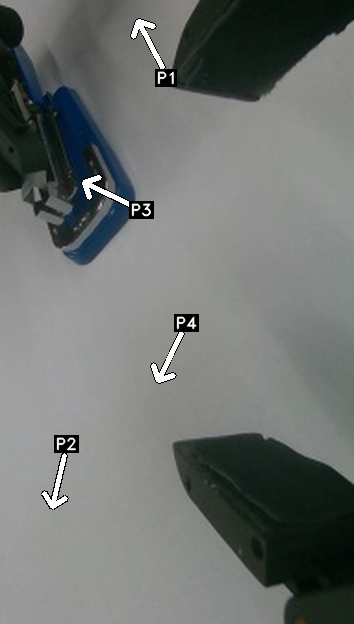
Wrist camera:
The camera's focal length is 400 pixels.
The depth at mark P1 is 25cm.
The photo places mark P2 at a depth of 22cm.
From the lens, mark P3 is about 22cm away.
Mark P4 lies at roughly 19cm from the camera.
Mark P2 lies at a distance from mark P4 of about 10cm.
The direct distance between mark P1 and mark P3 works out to 12cm.
